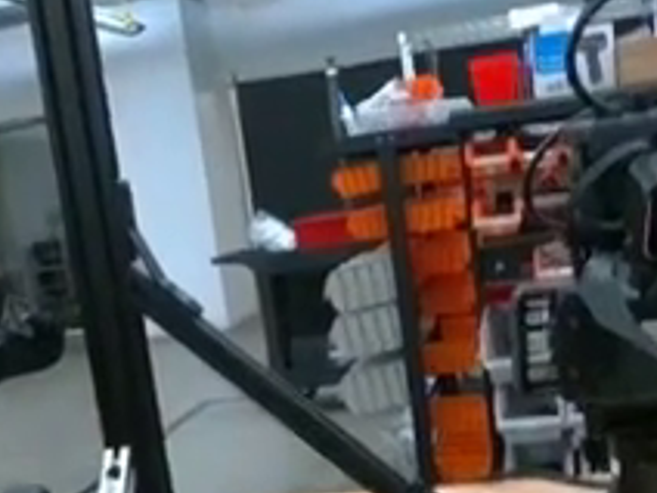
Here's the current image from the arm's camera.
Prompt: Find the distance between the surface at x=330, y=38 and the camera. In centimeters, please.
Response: approximately 506.7 centimeters

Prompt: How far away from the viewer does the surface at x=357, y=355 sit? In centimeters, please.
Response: approximately 296.5 centimeters

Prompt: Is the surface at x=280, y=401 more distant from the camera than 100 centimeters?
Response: no

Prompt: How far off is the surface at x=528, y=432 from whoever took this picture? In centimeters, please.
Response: approximately 239.4 centimeters

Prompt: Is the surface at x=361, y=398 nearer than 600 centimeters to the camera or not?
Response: yes

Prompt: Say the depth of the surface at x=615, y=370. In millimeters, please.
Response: approximately 475 millimeters

